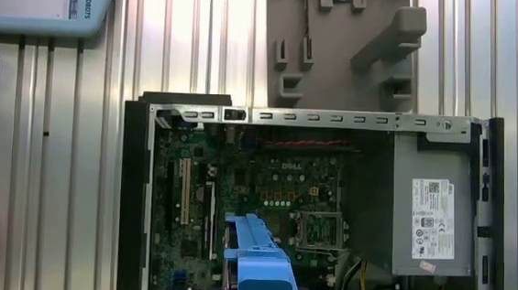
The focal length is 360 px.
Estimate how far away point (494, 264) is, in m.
0.342
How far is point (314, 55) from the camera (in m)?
0.512
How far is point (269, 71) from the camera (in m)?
0.512
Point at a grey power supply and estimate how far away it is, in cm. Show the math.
Position in the image: (431, 206)
Edge pixels: (409, 275), (412, 134)
Apparent span = √((412 - 409)² + (275 - 134)²) = 141 px
Physical span ≈ 13.8 cm
Depth = focal length · physical span / apparent span = 360 · 13.8 / 141 = 35.2 cm
